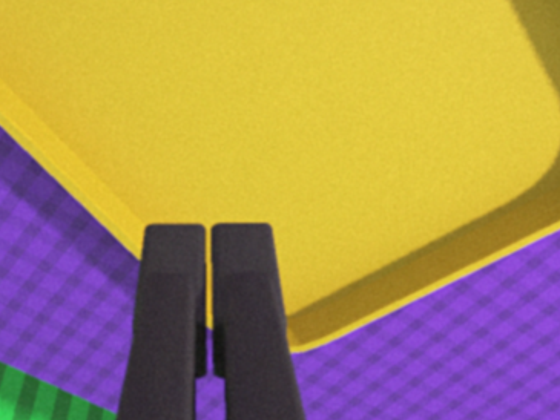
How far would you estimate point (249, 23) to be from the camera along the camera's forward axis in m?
0.216

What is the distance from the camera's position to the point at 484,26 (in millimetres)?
227

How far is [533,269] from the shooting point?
0.303 metres

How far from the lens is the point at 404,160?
0.844 ft

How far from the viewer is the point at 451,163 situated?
260 millimetres

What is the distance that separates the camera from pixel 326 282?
29.2 centimetres
